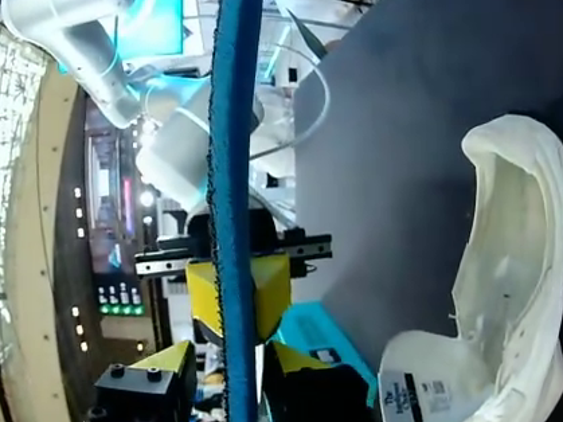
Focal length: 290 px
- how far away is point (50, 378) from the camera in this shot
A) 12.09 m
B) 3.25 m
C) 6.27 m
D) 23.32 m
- B)
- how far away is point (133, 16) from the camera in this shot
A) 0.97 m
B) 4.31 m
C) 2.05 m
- A)
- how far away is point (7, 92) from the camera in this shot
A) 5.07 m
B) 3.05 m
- B)
